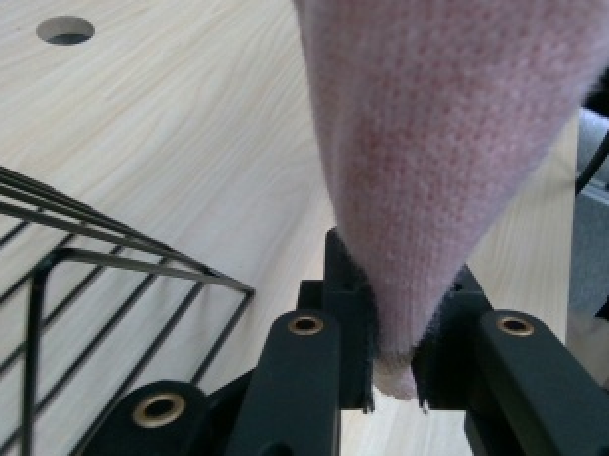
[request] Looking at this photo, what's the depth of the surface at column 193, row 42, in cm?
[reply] 46.2 centimeters.
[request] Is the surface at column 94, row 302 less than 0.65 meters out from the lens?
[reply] Yes.
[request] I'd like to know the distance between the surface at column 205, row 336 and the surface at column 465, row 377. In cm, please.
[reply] 22.3 centimeters.
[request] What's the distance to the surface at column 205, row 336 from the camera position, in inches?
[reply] 11.0 inches.
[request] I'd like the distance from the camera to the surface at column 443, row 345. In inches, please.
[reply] 3.1 inches.
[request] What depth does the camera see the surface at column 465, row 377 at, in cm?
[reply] 8.1 centimeters.
